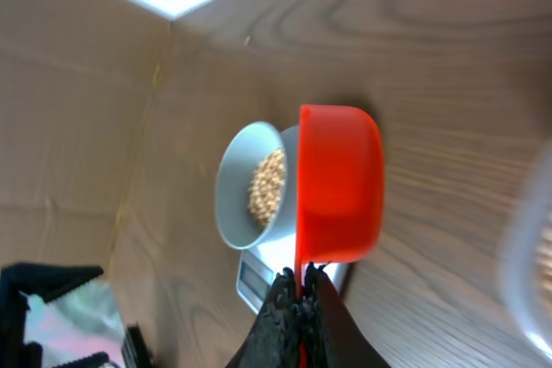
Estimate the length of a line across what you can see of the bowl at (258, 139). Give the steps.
True size ≈ 11.9 cm
Edge pixels: (254, 245), (258, 121)
Size in pixels = √((258 − 254)² + (245 − 121)²) = 124 px
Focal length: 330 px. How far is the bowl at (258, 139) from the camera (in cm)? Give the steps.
Depth = focal length × true size ÷ size in pixels = 330 × 11.9 ÷ 124 = 31.7 cm
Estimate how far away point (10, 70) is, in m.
0.777
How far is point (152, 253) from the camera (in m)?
0.723
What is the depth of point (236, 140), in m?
0.340
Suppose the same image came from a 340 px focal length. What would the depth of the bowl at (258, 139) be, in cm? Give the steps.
Depth = focal length × true size ÷ size in pixels = 340 × 11.9 ÷ 124 = 32.6 cm
